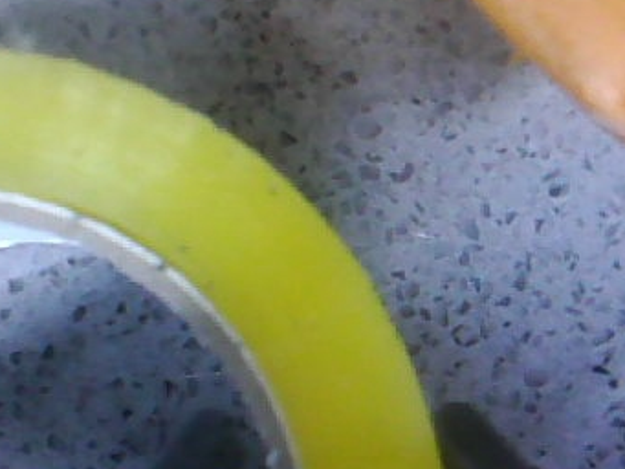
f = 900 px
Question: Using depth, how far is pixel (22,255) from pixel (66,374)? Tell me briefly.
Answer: A straight line from pixel (22,255) to pixel (66,374) would be 2.0 cm long.

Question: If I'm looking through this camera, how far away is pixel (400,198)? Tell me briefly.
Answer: Along the camera's viewing axis, pixel (400,198) is 14.5 cm out.

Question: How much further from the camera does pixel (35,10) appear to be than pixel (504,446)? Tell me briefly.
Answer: Pixel (35,10) is farther from the camera than pixel (504,446) by 4.5 cm.

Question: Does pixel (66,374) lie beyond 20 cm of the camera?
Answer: nope

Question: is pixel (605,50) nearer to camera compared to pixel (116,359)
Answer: yep

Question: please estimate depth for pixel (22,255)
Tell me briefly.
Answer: The estimated depth of pixel (22,255) from the camera is 14.2 cm.

